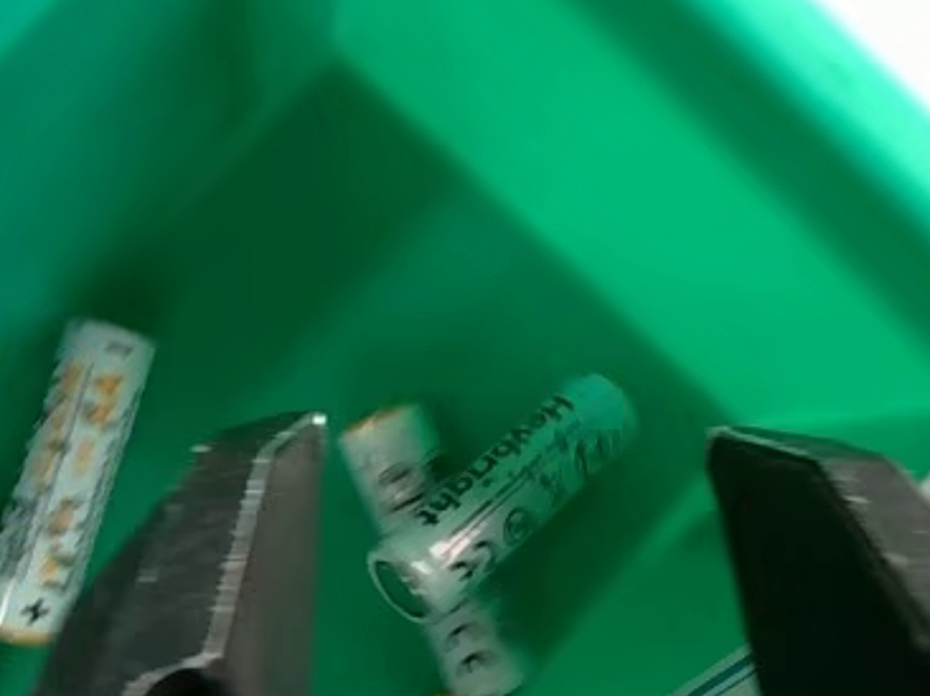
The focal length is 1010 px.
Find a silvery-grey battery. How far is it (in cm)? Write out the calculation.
Position in the image: (39, 555)
Edges: (11, 640), (115, 329)
Span in the image = sqrt((115 - 11)**2 + (640 - 329)**2) = 328 px
Actual span ~ 6.1 cm
Distance from the camera = focal length * actual span / span in the image = 1010 * 6.1 / 328 = 18.8 cm
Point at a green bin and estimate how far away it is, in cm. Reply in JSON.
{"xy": [445, 113], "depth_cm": 20.9}
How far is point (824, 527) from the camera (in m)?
0.079
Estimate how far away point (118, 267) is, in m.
0.203
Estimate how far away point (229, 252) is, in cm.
21.1
